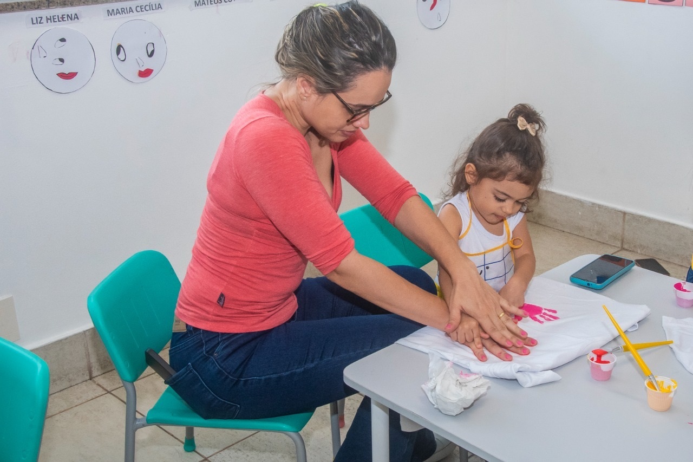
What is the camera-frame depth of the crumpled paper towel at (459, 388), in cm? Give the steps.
Opposite edges: (429, 357), (489, 385)
True size across the view ≈ 10.5 cm
Apparent size = sqrt((489 - 429)^2 + (385 - 357)^2) = 66 px
Focal length ≈ 720 px
Depth = focal length * true size / apparent size = 720 * 10.5 / 66 = 114.5 cm
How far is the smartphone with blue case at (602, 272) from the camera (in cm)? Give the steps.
Opposite edges: (569, 279), (634, 263)
True size across the view ≈ 15.2 cm
Apparent size = sqrt((634 - 569)^2 + (279 - 263)^2) = 67 px
Depth = focal length * true size / apparent size = 720 * 15.2 / 67 = 163.3 cm
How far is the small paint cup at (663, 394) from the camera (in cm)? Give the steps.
Opposite edges: (661, 376), (661, 411)
True size across the view ≈ 5.6 cm
Apparent size = 411 - 376 = 35 px
Depth = focal length * true size / apparent size = 720 * 5.6 / 35 = 115.2 cm
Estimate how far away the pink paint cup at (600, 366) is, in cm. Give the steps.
Opposite edges: (601, 348), (601, 381)
True size across the view ≈ 5.4 cm
Apparent size = 381 - 348 = 33 px
Depth = focal length * true size / apparent size = 720 * 5.4 / 33 = 117.8 cm
